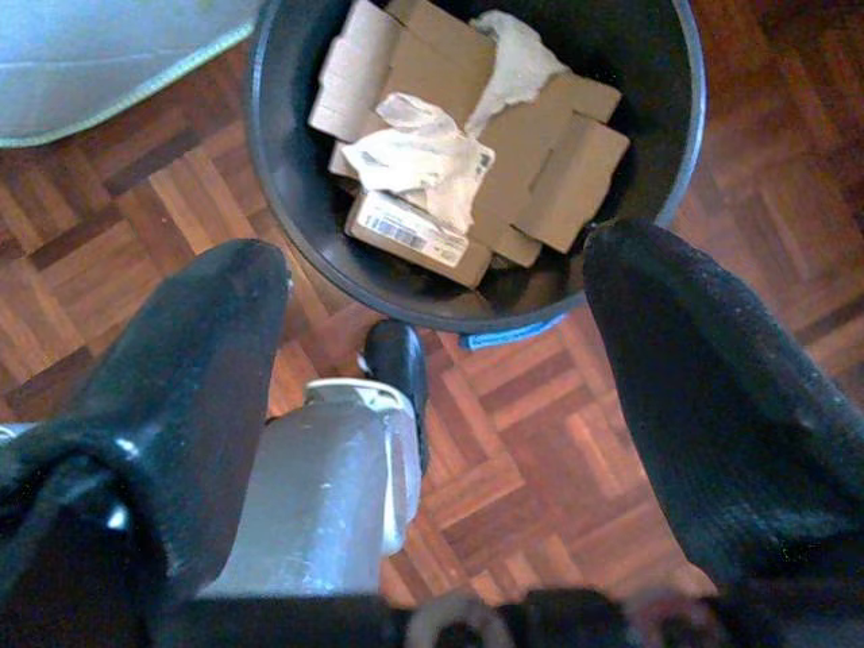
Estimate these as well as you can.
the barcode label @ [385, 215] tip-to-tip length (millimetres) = 98
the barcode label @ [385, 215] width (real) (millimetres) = 33
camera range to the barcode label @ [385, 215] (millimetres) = 473
